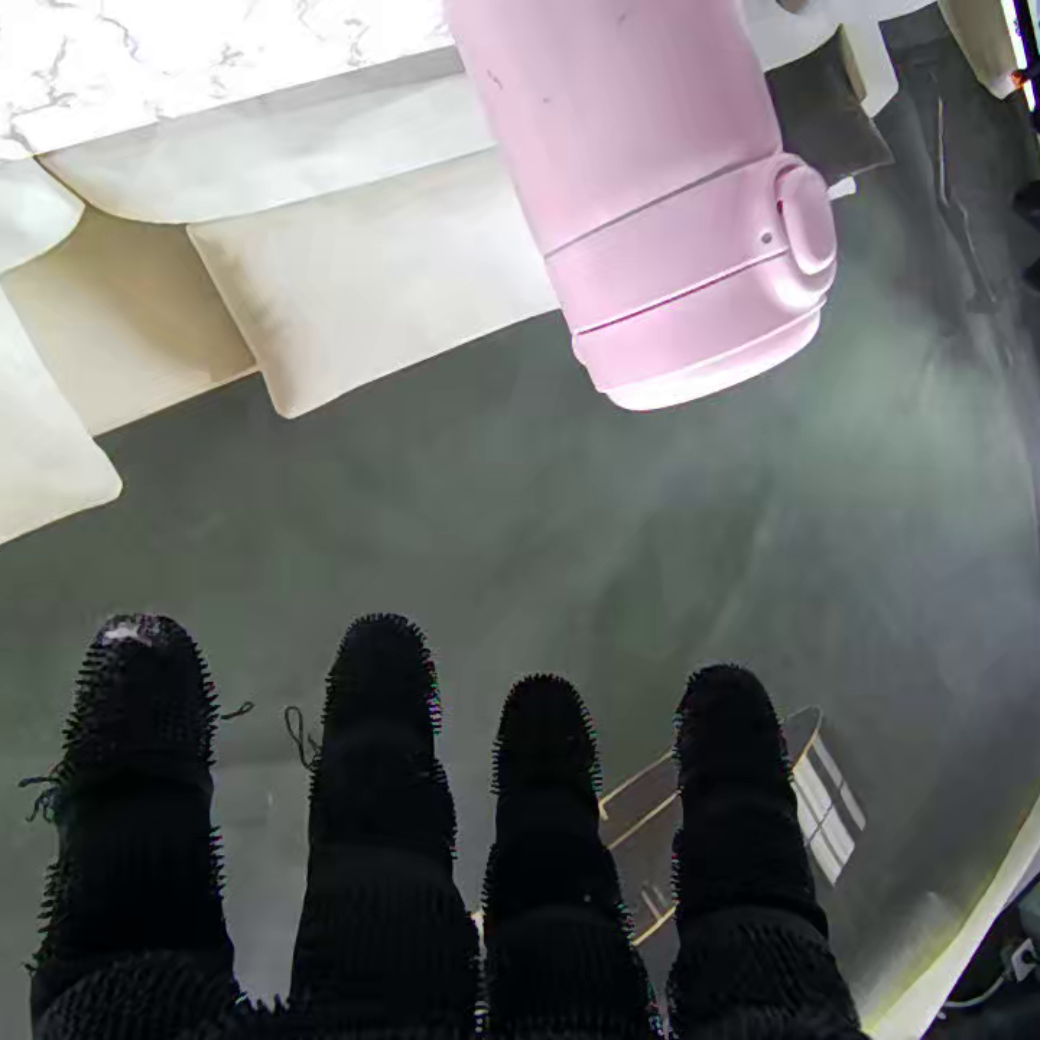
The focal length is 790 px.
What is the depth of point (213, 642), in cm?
54.8
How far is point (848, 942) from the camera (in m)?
0.834
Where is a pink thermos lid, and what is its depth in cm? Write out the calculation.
Position in the image: (679, 214)
Edges: (526, 217), (775, 121)
Size in the image = √((775 − 526)² + (217 − 121)²) = 267 px
True size ≈ 6.3 cm
Distance = focal length × true size / size in the image = 790 × 6.3 / 267 = 18.6 cm
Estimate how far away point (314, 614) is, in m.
0.595
